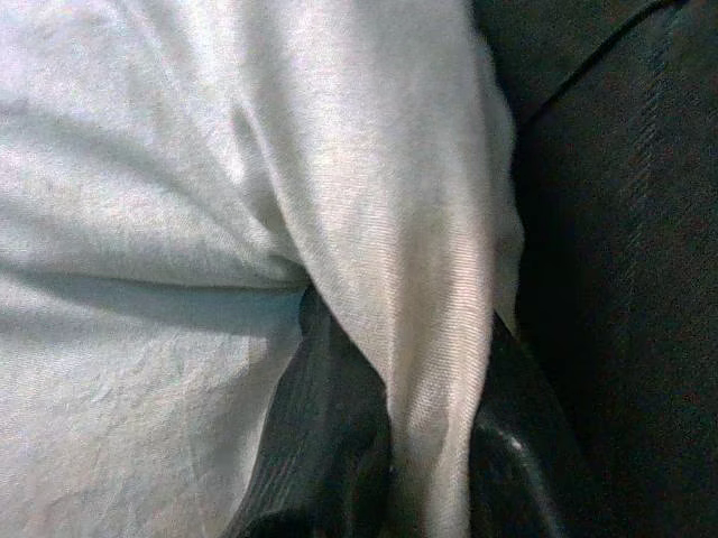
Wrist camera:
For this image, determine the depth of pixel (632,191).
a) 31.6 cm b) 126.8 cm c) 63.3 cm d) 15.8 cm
d

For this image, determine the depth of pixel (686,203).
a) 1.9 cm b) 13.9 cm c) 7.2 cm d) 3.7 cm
b

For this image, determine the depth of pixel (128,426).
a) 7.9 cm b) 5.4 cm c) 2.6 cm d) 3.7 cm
a

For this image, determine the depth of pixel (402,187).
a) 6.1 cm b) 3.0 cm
a

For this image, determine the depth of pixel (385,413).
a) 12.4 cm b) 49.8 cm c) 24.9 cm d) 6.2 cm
d

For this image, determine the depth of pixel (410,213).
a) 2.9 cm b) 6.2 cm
b

